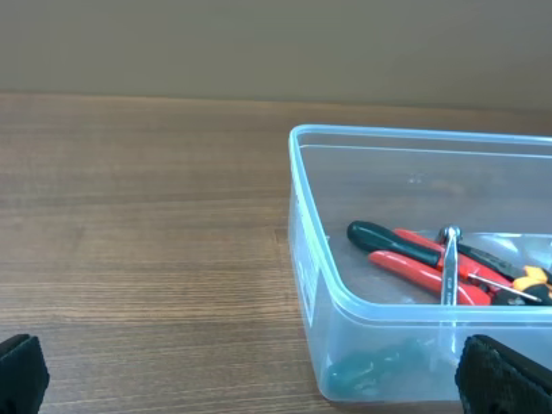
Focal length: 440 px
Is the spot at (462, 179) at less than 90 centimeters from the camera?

Yep

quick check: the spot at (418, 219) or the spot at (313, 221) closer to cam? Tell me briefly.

The spot at (313, 221).

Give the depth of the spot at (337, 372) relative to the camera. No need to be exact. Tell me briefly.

Looks like 24 centimeters.

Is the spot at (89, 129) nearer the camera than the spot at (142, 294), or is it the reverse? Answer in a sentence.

The spot at (142, 294) is nearer.

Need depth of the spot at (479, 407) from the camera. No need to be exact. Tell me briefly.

About 9 centimeters.

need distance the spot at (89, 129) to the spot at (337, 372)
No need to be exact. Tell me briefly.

Best guess: 40 centimeters.

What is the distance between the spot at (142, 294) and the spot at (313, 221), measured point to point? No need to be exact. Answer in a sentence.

It comes to 14 centimeters.

